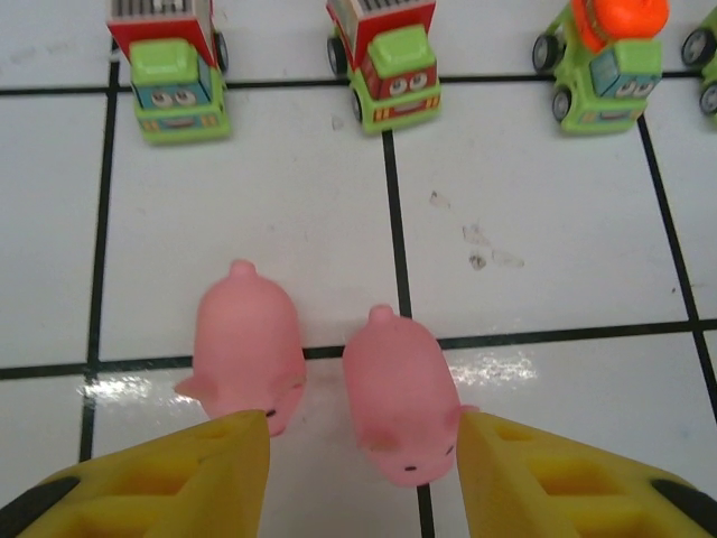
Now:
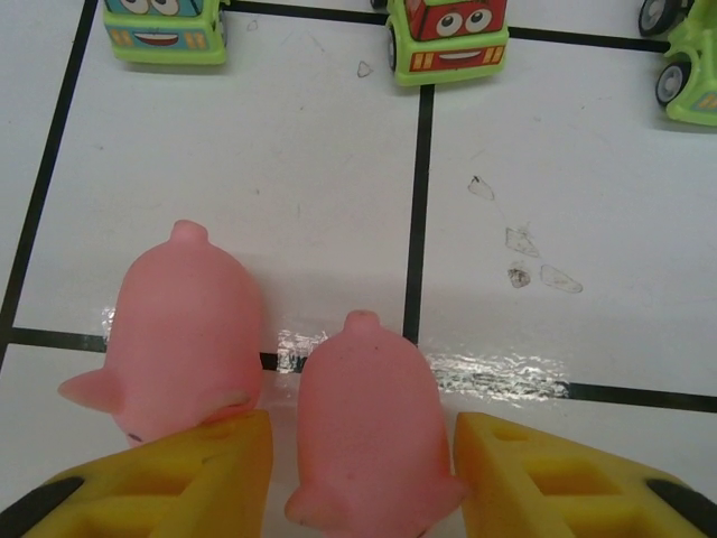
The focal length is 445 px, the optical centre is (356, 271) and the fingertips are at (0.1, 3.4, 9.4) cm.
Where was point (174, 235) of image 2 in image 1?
[232, 272]
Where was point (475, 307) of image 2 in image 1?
[449, 289]
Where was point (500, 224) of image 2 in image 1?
[457, 225]
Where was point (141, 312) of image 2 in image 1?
[218, 330]
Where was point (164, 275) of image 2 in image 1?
[231, 301]
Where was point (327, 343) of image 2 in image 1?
[360, 331]
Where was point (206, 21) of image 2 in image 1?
[216, 106]
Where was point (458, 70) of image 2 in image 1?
[408, 116]
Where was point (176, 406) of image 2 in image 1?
[256, 390]
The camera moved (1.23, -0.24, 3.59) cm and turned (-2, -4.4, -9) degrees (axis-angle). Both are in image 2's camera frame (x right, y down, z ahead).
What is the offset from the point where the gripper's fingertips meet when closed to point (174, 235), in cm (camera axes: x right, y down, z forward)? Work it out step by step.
Match in image 1: (232, 272)
Lens distortion: small
Without the rotation = (232, 272) rotated by (2, 4.4, 9) degrees = (270, 240)
Shift in x = 270 - 174 = 96 px
Pixels from centre = 270 - 356 = -86 px
Depth = (focal length × move right - pixels from centre × move ahead) / shift = (445 × 1.23 - (-86) × 3.59) / 96 = (547.35 - (-308.74)) / 96 = 856.09 / 96 = 8.9 cm
Right of the camera = (x - centre x) × depth / focal length = (174 - 356) × 8.9 / 445 = -3.6 cm
Down from the camera = (y - centre y) × depth / focal length = (235 - 271) × 8.9 / 445 = -0.7 cm
From the fingertips = (right, down, depth) - fingertips = (-3.6, -0.7, 8.9) - (0.1, 3.4, 9.4) = (-3.7, -4.1, -0.5) cm
Would closing now pinch that exact spot? no
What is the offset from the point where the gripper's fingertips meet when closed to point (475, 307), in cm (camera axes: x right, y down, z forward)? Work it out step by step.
Match in image 1: (449, 289)
Lens distortion: small
Without the rotation = (449, 289) rotated by (2, 4.4, 9) degrees = (482, 291)
Shift in y = 291 - 307 = -16 px
Pixels from centre = 291 - 271 = 20 px
Depth = (focal length × move down - pixels from centre × move ahead) / shift = (445 × (-0.24) - 20 × 3.59) / (-16) = (-106.8 - 71.8) / (-16) = -178.6 / (-16) = 11.2 cm
Right of the camera = (x - centre x) × depth / focal length = (475 - 356) × 11.2 / 445 = 3.0 cm
Down from the camera = (y - centre y) × depth / focal length = (307 - 271) × 11.2 / 445 = 0.9 cm
From the fingertips = (right, down, depth) - fingertips = (3.0, 0.9, 11.2) - (0.1, 3.4, 9.4) = (2.9, -2.5, 1.8) cm
Would closing now pinch that exact spot? no
